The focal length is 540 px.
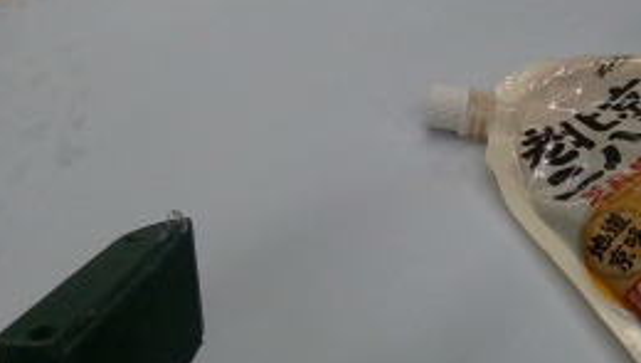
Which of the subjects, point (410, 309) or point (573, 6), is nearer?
point (410, 309)

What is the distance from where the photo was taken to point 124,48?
0.307 metres

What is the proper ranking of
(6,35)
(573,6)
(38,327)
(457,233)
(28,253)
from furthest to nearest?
1. (6,35)
2. (573,6)
3. (28,253)
4. (457,233)
5. (38,327)

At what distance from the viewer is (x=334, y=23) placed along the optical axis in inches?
11.48

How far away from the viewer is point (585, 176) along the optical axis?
186mm

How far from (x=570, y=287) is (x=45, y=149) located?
0.233 m

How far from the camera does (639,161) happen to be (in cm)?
17.7

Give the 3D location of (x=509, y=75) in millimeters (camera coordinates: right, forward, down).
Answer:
(87, 240, -49)

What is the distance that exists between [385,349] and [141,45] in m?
0.221

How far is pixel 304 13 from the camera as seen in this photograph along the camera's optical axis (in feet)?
0.991

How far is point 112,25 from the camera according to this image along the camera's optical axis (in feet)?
1.065

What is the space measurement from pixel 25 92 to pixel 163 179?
0.112 metres

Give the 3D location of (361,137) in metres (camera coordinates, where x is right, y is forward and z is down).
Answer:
(0.018, 0.231, -0.019)

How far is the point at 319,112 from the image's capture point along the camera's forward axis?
0.246 meters

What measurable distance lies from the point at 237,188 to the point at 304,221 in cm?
3.4

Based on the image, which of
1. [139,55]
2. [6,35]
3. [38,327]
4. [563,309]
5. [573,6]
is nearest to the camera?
[38,327]

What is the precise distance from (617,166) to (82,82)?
0.257 metres

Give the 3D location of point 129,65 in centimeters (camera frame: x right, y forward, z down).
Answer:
(-9.9, 29.6, -6.0)

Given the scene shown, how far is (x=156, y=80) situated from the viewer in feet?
0.928

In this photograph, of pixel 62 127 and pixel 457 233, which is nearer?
pixel 457 233

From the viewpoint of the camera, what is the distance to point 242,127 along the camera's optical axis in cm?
24.8

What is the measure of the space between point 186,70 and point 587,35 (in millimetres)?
201

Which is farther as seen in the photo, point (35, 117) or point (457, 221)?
point (35, 117)
